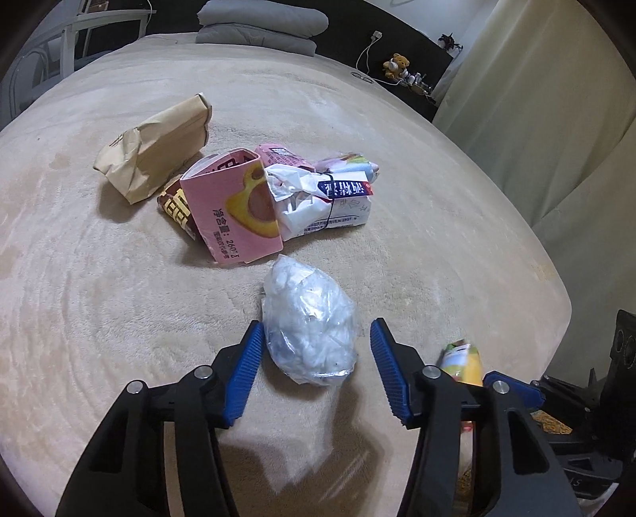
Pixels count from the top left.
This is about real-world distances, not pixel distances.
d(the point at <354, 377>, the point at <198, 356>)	88 millimeters
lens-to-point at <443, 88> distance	1529 millimeters
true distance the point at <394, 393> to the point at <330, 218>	109 millimeters
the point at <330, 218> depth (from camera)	153 millimeters
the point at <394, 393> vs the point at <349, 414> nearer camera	the point at <394, 393>
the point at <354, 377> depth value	134 millimeters
